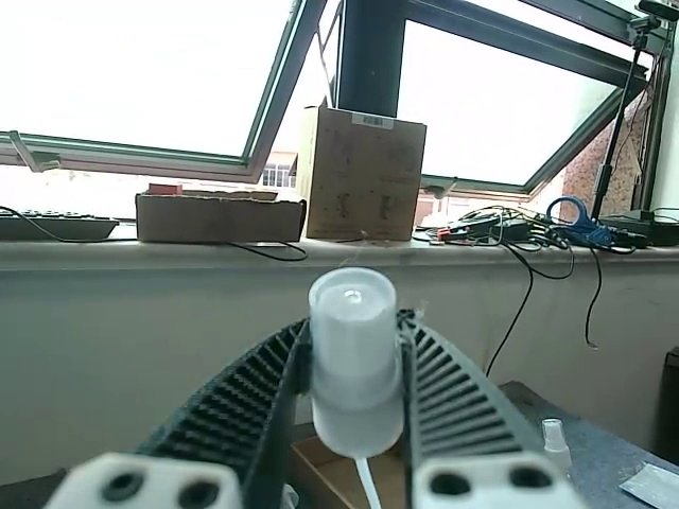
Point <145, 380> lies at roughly 56.8 centimeters from the camera.
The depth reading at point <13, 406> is 50.2 centimeters.
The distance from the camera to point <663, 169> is 108.0 centimeters.
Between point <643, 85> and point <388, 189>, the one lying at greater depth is point <643, 85>.
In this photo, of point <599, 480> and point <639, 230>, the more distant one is point <639, 230>.
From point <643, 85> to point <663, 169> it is 19.2 centimeters.
